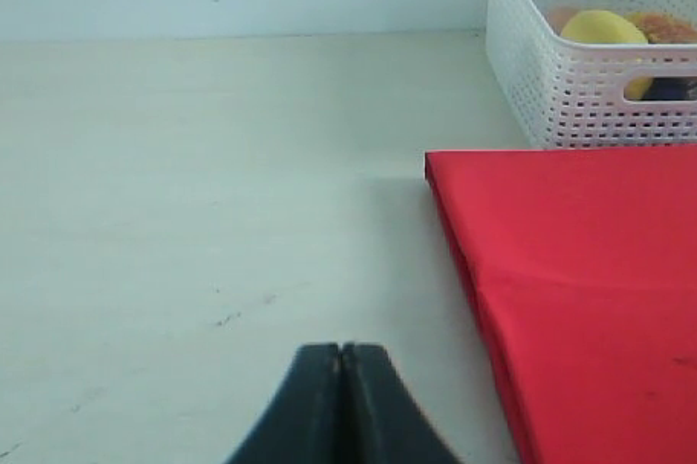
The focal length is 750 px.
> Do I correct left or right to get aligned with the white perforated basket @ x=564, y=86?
For the white perforated basket @ x=564, y=86, it's right.
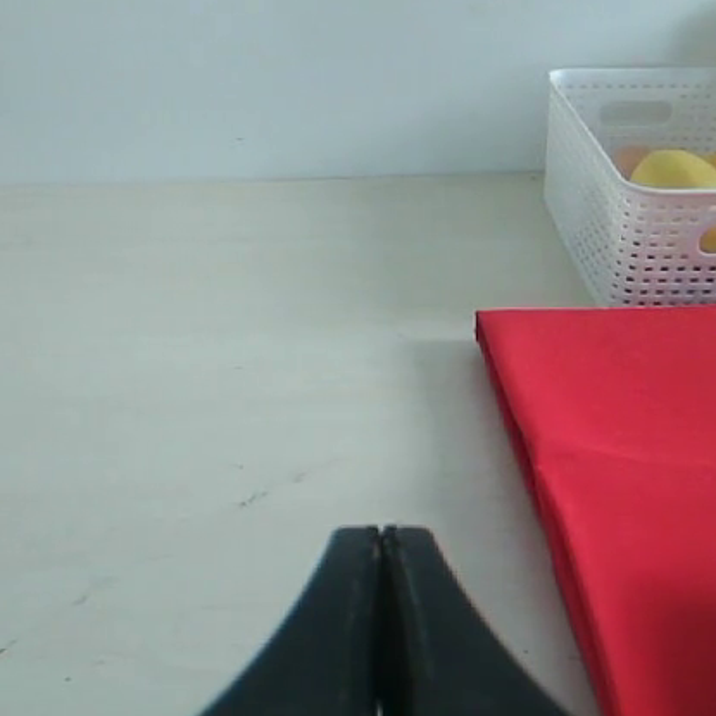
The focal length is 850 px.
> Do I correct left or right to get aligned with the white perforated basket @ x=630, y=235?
For the white perforated basket @ x=630, y=235, it's right.
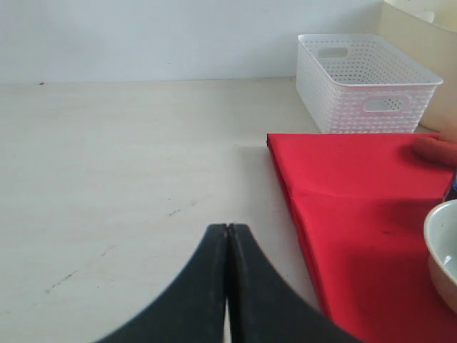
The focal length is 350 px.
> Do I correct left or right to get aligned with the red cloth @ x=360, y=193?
For the red cloth @ x=360, y=193, it's right.
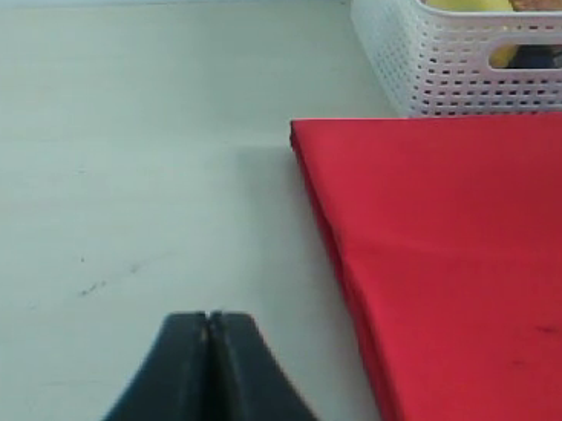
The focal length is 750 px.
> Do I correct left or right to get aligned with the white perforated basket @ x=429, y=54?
For the white perforated basket @ x=429, y=54, it's right.
